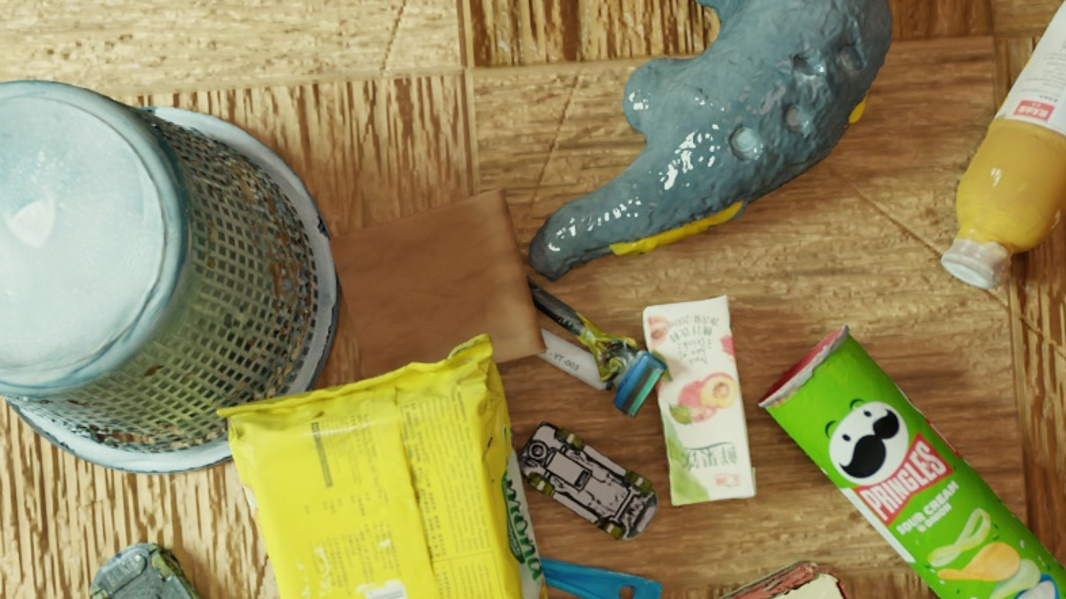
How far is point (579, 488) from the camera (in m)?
0.748
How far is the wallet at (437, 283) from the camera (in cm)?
75.2
